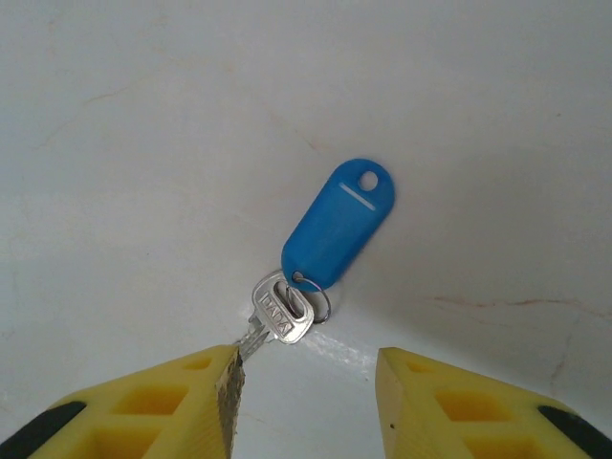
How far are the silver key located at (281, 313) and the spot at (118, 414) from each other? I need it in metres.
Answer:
0.076 m.
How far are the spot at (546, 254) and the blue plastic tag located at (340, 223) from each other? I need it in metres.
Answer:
0.058 m.
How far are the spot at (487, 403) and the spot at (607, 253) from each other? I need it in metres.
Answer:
0.057 m.
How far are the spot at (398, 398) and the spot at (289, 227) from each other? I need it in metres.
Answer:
0.071 m.
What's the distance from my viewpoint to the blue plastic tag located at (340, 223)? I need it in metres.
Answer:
0.120 m.
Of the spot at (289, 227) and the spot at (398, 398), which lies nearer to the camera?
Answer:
The spot at (398, 398).
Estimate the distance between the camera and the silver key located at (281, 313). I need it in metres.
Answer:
0.134 m.
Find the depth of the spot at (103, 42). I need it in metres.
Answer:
0.163 m.
